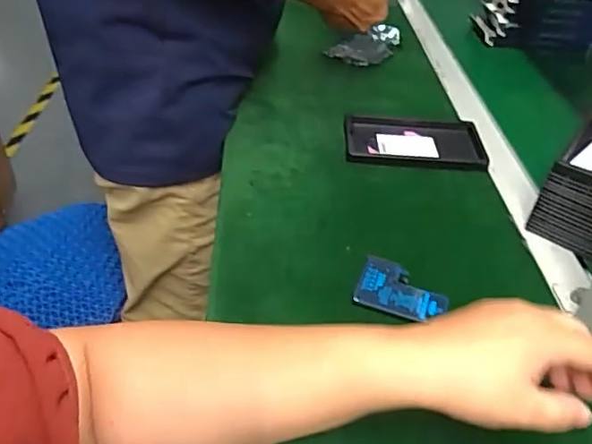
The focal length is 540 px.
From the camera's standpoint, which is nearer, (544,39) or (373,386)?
(373,386)

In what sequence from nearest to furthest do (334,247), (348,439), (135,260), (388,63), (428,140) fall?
1. (348,439)
2. (334,247)
3. (428,140)
4. (135,260)
5. (388,63)

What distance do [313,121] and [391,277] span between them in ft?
0.90

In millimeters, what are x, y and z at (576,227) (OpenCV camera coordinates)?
(261, 5, 505)

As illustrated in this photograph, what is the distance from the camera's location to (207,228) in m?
0.73

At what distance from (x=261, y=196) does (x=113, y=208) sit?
0.25 m

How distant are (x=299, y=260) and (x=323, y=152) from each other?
18.6 cm

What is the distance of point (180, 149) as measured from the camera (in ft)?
2.07

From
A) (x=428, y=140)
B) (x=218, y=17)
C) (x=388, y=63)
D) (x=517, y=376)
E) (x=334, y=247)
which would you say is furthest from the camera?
(x=388, y=63)

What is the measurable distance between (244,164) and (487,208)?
0.26 metres

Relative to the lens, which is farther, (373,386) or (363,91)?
(363,91)

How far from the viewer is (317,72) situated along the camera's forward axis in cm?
81.0

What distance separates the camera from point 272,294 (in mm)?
455

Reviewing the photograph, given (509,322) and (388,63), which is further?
(388,63)

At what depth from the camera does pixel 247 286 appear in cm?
45.7

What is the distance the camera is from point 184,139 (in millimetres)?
627

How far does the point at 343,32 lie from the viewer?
0.89 metres

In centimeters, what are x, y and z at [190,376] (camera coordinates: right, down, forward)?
(-6.2, 9.0, 31.7)

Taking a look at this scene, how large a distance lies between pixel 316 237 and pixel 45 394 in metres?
0.28

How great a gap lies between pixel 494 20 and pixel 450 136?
0.37 meters

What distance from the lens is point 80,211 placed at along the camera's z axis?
1062mm

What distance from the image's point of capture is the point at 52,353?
0.31 meters

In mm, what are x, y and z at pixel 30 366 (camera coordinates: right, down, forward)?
(-142, 77, 290)
